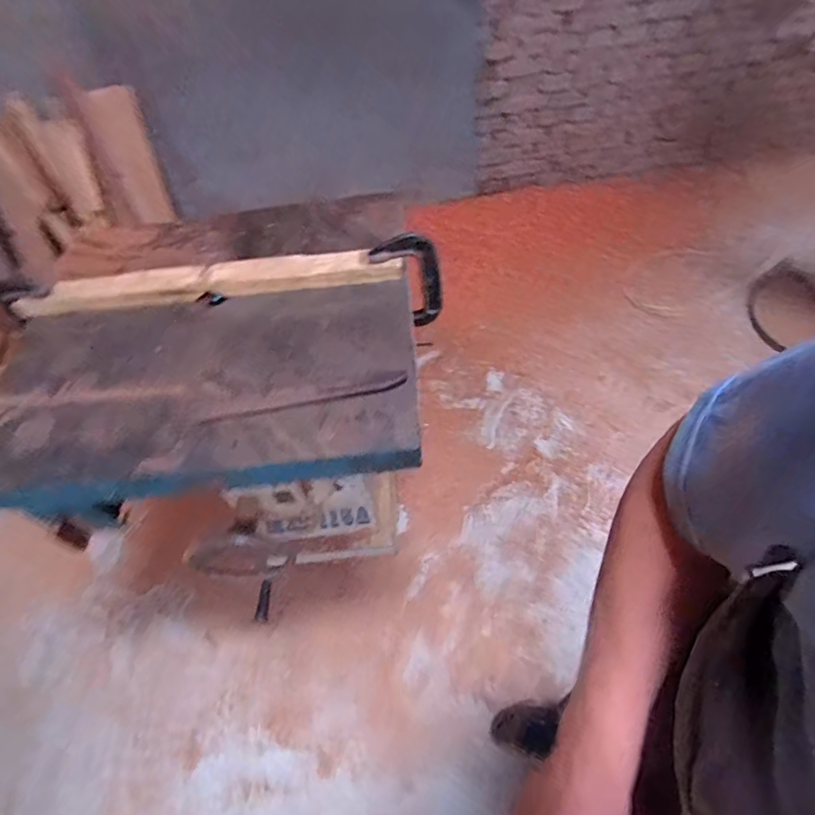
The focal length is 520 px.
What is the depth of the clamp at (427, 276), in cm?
87.5
